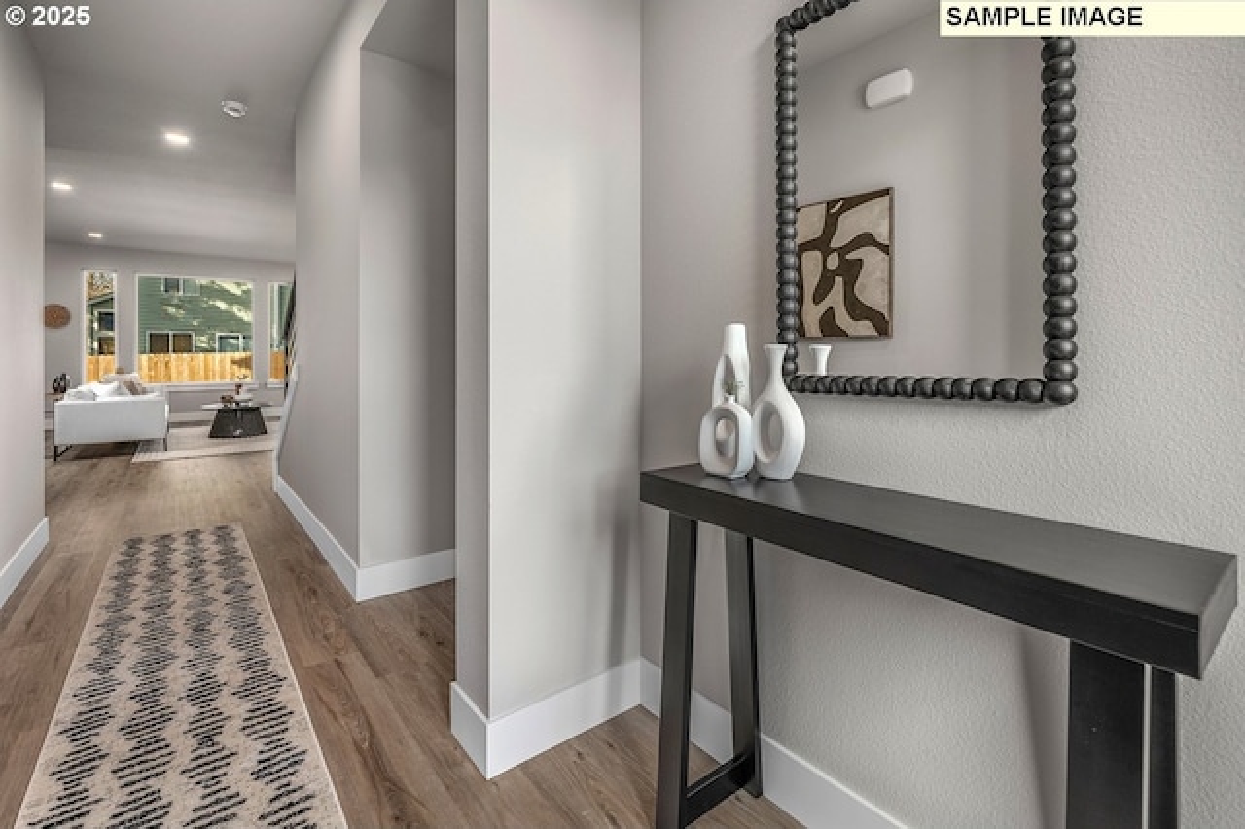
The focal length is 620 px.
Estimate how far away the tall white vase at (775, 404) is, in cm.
126.8
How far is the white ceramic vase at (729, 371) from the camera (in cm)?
133.7
